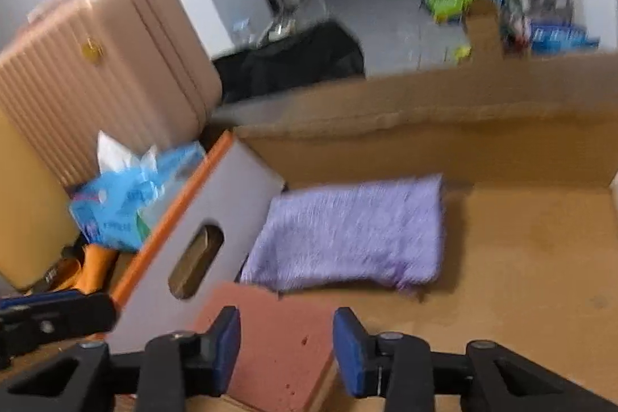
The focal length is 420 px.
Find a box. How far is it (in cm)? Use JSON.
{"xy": [583, 259], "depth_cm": 21.7}
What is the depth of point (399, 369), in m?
0.08
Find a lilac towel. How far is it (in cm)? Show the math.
Location: (381, 231)
Opposite edges: (258, 237), (442, 231)
Apparent span = √((442 - 258)² + (237 - 231)²) = 184 px
Actual span ≈ 12.3 cm
Depth = focal length · actual span / apparent span = 420 · 12.3 / 184 = 28.1 cm
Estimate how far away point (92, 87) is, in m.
0.42
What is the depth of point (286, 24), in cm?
314.6
